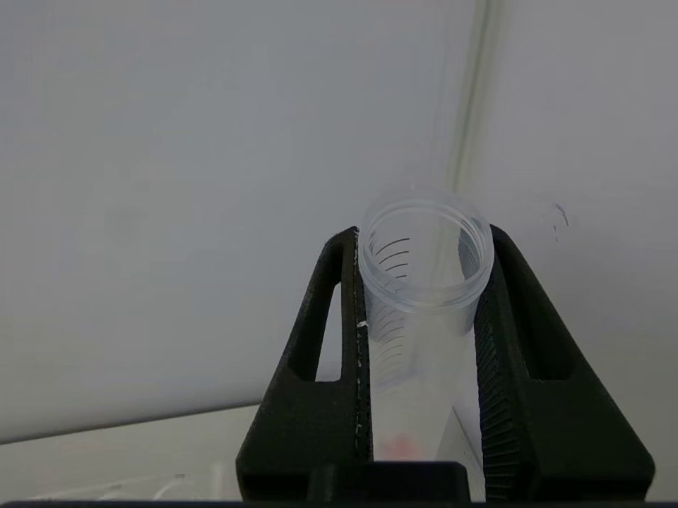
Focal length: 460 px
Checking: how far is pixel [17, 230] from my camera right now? 12.1 inches
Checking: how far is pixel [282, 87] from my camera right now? 11.5 inches
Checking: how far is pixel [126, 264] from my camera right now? 13.3 inches
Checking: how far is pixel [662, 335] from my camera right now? 7.1 inches
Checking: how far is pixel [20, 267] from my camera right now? 12.7 inches
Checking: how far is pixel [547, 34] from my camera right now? 9.3 inches
